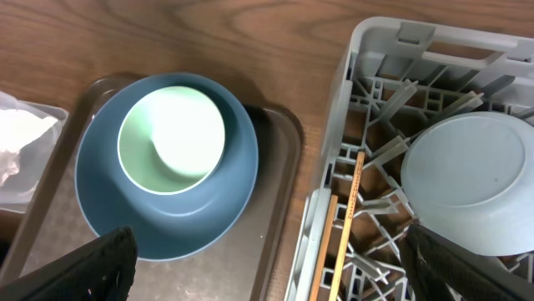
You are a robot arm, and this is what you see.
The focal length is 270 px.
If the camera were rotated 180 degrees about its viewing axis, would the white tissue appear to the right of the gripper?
Yes

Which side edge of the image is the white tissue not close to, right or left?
Right

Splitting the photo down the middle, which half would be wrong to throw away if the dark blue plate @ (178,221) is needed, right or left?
Left

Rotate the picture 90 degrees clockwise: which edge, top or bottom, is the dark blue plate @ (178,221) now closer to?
Top

